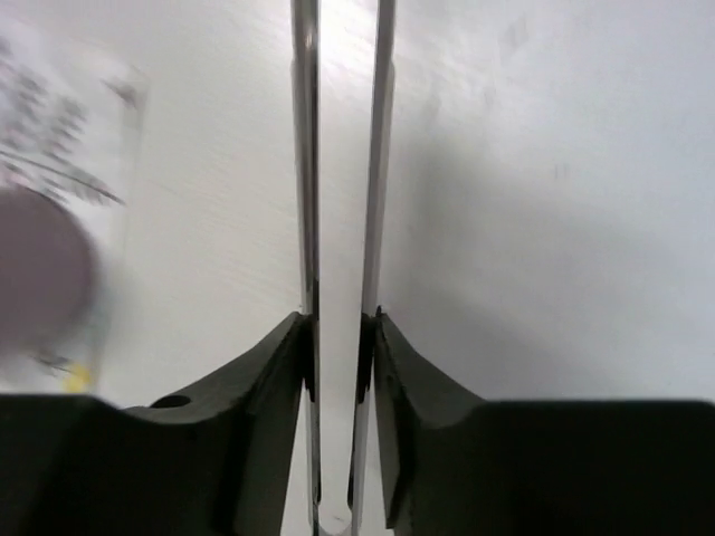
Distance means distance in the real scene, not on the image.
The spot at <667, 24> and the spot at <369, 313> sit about 17.2 centimeters from each other.
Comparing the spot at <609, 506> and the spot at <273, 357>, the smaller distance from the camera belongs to the spot at <609, 506>.
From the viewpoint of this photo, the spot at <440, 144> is 19.6 centimeters away.
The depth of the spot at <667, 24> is 16.9 centimeters.
